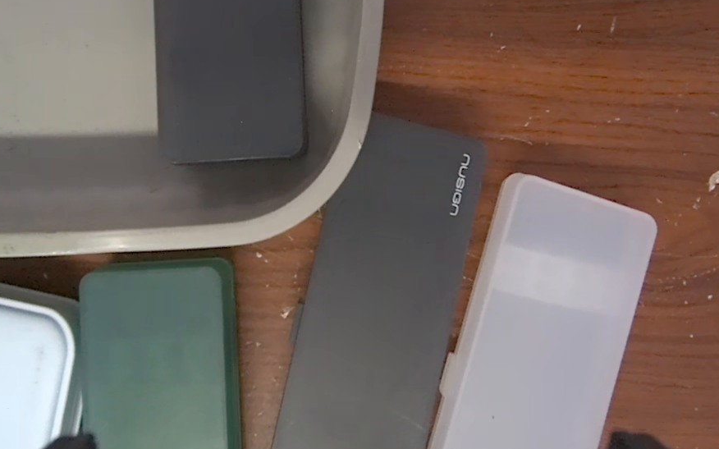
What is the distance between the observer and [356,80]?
21.8 cm

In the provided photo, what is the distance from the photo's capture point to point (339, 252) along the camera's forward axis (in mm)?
261

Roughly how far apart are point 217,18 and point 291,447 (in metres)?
0.188

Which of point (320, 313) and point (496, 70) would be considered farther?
point (496, 70)

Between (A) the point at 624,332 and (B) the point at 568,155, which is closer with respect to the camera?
(A) the point at 624,332

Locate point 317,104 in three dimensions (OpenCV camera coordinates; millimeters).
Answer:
(-20, -55, 260)

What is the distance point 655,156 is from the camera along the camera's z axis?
11.51 inches

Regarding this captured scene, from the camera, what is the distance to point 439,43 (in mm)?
284

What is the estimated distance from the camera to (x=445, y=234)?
0.263m

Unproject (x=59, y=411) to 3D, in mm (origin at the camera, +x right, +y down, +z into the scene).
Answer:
(-139, 79, 258)

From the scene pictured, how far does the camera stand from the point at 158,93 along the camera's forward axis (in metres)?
0.251

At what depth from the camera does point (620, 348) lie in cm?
26.8

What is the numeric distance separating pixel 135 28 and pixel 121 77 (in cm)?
2.5

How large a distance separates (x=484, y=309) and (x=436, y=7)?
0.144 metres

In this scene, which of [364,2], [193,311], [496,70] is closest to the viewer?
[364,2]

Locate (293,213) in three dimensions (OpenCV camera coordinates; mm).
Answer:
(-26, -5, 220)

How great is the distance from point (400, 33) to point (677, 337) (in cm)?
20.0

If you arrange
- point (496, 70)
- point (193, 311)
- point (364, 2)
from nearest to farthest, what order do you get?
point (364, 2), point (193, 311), point (496, 70)

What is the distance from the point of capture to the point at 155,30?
0.816 ft

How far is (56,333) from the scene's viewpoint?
25.4 centimetres

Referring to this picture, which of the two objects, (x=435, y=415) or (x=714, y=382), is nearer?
(x=435, y=415)

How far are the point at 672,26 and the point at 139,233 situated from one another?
27.9 cm

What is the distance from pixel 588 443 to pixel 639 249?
8.5 centimetres
